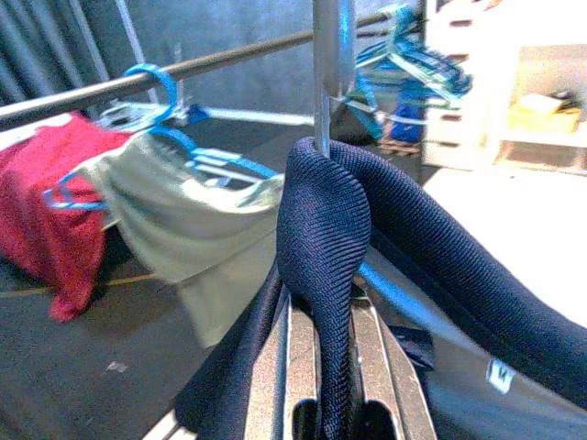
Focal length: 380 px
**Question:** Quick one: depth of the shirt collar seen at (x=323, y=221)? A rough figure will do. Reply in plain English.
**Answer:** Its depth is about 8 cm.

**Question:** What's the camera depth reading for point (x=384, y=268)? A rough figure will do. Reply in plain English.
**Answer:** Depth: 10 cm.

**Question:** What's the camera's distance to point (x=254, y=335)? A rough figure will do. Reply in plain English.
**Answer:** It's roughly 9 cm from the lens.

